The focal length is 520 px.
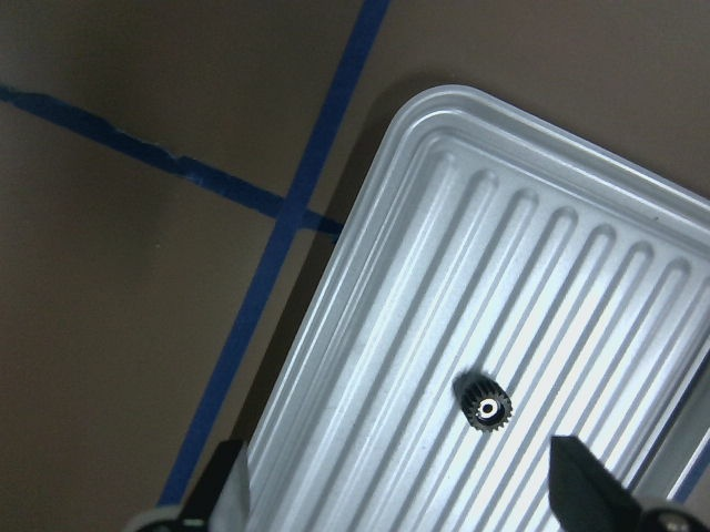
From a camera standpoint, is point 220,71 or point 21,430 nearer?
point 220,71

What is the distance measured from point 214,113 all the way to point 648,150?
7.38 inches

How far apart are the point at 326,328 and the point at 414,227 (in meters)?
0.060

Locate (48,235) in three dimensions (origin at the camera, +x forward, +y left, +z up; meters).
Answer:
(0.221, 0.133, 0.013)

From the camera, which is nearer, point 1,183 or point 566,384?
point 1,183

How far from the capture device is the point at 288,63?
21.2 centimetres

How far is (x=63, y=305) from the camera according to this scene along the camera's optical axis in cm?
22.8

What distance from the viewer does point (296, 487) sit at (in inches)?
9.81

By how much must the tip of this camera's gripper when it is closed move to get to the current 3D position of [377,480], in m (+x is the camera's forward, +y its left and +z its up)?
(0.091, 0.002, -0.047)

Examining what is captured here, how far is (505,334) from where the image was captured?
0.239 meters

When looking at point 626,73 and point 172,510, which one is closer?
point 626,73

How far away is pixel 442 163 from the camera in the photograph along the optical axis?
22.1 cm

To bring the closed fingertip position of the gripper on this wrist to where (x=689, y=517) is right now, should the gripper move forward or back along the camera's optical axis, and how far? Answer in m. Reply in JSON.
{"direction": "back", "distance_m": 0.059}

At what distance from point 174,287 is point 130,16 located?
0.112m

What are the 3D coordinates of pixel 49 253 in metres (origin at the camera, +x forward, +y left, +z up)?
(0.223, 0.133, 0.006)

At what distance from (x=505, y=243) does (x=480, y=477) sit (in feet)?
0.383

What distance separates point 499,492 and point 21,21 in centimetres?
29.8

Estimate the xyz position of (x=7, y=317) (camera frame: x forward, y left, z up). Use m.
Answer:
(0.228, 0.155, -0.023)

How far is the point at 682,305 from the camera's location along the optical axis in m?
0.240

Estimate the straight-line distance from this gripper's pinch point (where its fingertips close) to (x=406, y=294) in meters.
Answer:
0.086

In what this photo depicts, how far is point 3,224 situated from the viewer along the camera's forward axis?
21.9cm

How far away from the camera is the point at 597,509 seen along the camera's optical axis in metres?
0.117

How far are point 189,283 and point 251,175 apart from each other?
5.5 centimetres

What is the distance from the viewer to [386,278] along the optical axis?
0.757 feet

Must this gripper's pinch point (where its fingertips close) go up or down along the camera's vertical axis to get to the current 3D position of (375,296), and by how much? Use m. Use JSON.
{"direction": "up", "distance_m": 0.044}
